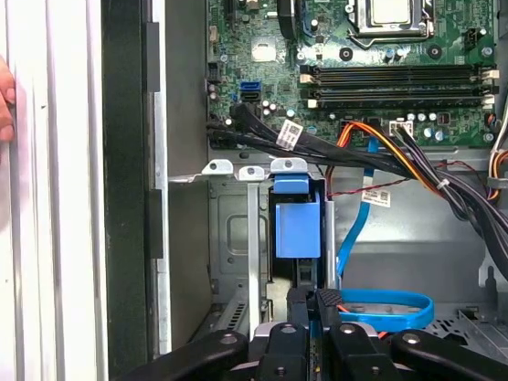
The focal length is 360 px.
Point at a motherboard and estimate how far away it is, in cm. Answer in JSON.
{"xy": [330, 34], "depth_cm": 31.3}
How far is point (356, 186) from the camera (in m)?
0.32
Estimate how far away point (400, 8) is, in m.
0.30
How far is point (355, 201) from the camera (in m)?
0.33
